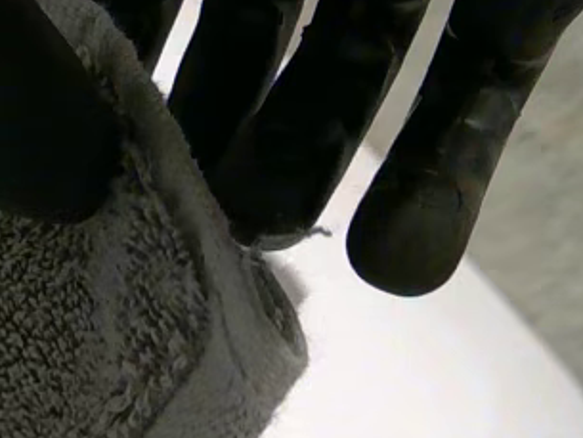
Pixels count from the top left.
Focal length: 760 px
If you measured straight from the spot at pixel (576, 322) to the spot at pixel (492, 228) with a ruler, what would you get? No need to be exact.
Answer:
About 11 cm.
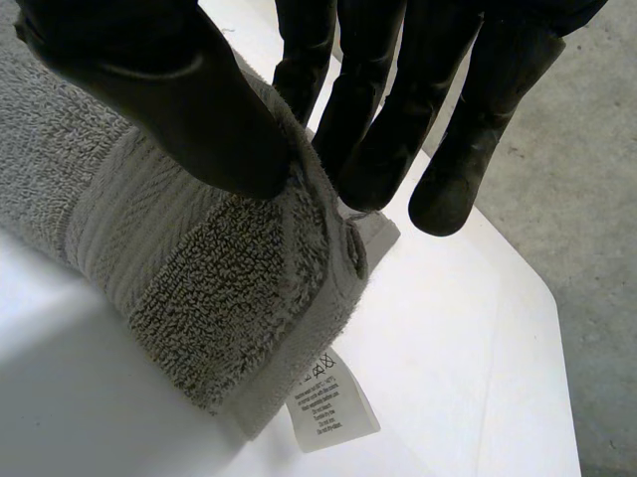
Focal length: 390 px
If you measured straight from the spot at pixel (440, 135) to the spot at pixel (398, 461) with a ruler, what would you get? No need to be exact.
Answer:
About 57 cm.
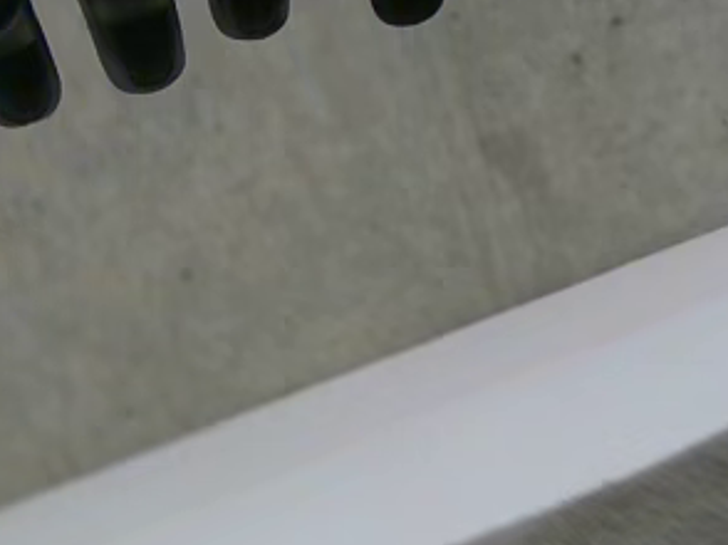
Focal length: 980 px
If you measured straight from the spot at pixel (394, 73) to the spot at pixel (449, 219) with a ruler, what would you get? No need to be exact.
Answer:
About 10 cm.
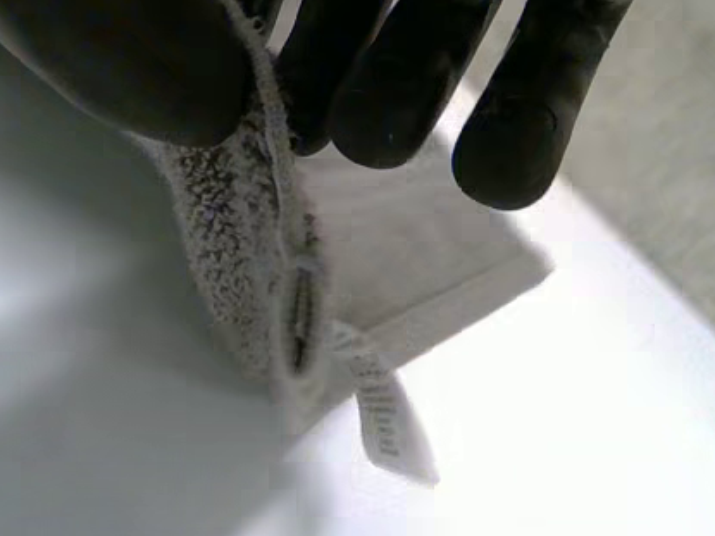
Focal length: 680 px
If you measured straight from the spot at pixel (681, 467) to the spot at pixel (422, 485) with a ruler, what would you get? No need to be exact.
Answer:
About 21 cm.
